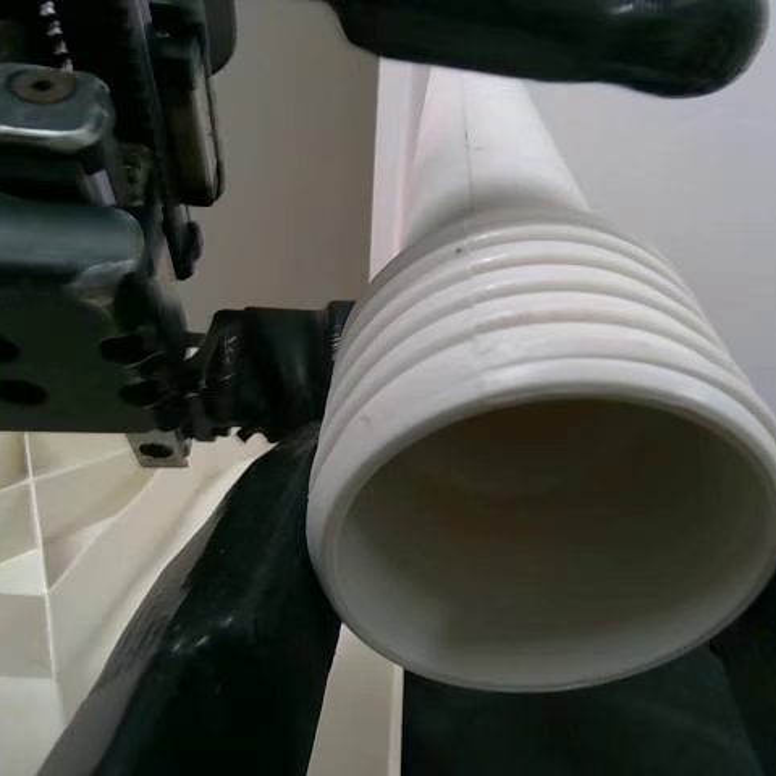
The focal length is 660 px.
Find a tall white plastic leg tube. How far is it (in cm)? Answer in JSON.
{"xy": [581, 392], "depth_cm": 5.3}
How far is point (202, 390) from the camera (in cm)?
11.2
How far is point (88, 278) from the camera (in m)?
0.076
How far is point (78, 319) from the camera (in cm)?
7.9
